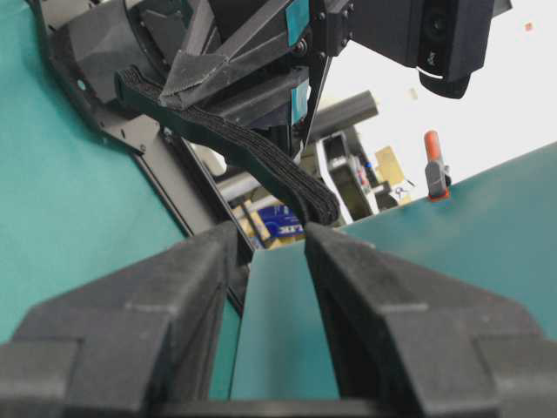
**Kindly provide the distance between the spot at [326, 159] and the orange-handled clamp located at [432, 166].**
150.4cm

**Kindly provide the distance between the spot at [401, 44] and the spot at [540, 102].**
313.8cm

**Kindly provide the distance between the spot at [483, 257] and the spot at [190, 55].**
54.5cm

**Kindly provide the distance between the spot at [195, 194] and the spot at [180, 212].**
9.8cm

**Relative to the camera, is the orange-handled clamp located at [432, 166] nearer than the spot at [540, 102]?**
yes

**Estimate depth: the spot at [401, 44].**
35.6cm

